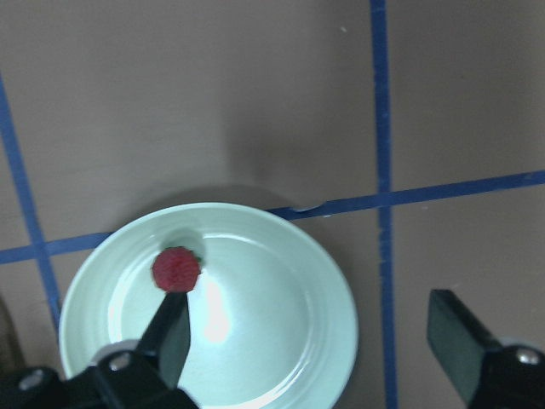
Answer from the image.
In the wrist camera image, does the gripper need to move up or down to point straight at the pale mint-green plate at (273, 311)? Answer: down
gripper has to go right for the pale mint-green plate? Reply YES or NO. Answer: NO
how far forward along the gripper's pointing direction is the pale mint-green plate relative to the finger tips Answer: roughly 11.3 cm
